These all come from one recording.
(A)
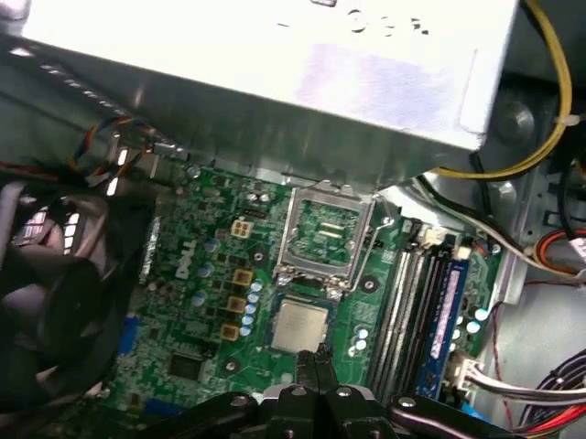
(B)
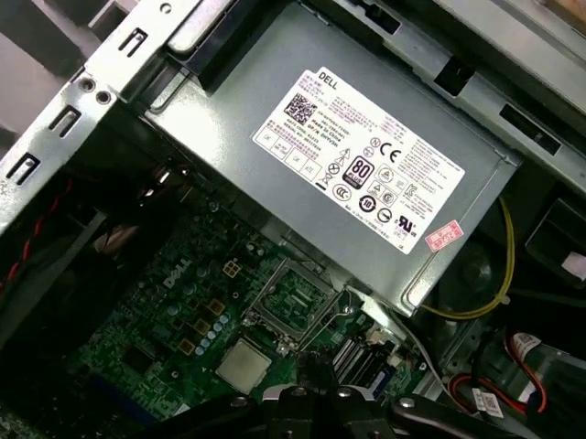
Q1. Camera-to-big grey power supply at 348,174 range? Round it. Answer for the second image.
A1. 15 centimeters

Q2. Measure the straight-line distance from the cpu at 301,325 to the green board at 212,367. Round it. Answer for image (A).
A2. 7 centimeters

